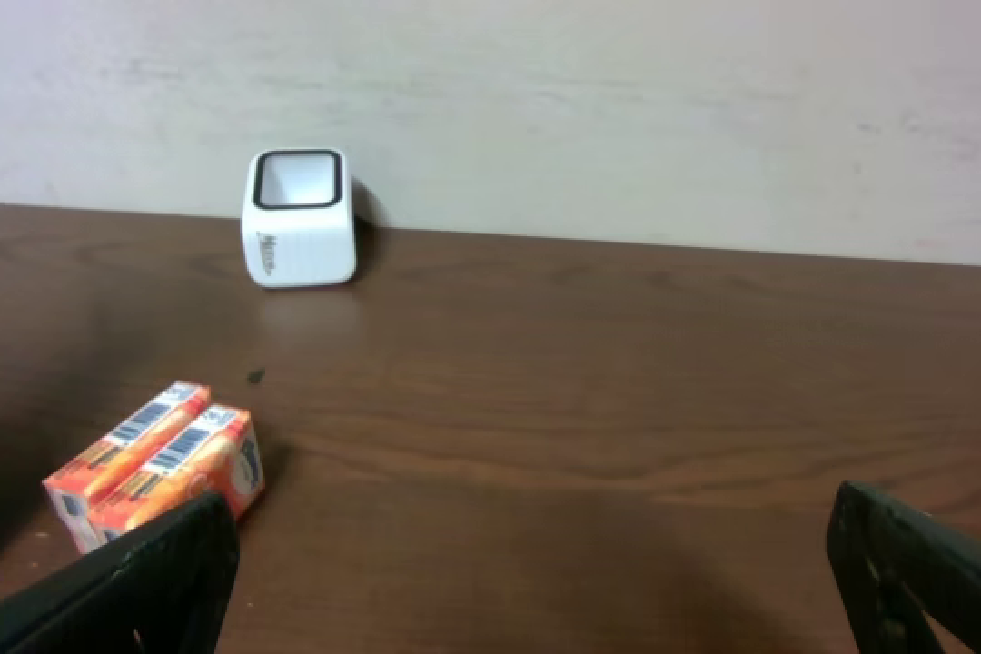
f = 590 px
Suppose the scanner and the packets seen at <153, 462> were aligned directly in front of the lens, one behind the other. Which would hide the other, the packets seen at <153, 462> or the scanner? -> The packets
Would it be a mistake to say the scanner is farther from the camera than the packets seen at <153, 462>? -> No
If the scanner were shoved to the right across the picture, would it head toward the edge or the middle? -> The middle
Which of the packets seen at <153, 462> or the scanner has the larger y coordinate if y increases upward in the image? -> The scanner
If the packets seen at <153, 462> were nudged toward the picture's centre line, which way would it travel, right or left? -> Right
